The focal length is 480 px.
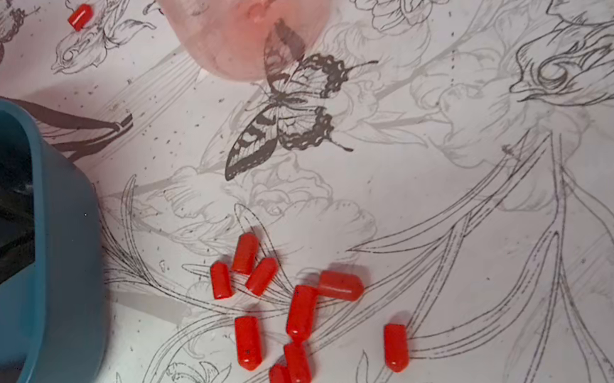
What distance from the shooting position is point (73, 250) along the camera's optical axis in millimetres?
212

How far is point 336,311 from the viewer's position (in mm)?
221

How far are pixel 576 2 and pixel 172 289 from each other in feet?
0.727

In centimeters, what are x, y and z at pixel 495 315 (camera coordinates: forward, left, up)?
(20.8, -7.3, -4.7)

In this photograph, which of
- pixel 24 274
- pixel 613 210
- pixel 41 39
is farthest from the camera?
pixel 41 39

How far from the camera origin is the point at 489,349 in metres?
0.204

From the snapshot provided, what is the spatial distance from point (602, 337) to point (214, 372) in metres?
0.156

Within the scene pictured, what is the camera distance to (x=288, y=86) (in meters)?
0.268

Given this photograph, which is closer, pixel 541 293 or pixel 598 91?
pixel 541 293

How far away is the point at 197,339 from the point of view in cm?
23.0

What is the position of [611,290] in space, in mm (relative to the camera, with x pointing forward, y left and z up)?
(203, -110, -36)

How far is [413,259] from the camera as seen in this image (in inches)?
8.74

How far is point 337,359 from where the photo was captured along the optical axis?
21.4 centimetres

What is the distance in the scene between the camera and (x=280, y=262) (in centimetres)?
23.5

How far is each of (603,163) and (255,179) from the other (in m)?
0.146

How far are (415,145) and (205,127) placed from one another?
11.2 centimetres

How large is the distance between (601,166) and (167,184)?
0.651ft

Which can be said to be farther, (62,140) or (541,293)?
(62,140)

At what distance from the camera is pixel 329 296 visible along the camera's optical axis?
0.218 meters

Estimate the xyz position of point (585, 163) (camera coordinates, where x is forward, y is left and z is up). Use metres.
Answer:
(0.221, -0.107, 0.009)

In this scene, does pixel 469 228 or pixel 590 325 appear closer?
pixel 590 325

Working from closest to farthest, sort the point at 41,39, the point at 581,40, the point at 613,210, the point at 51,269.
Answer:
the point at 51,269, the point at 613,210, the point at 581,40, the point at 41,39

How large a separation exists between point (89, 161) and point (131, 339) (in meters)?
0.112
